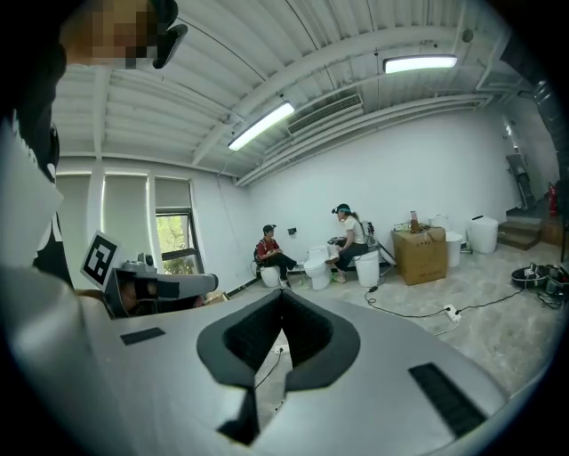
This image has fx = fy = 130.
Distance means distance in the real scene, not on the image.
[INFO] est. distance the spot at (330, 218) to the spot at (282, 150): 1.67 m
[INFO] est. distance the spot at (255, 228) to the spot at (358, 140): 3.11 m
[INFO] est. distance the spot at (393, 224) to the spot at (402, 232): 0.42 m
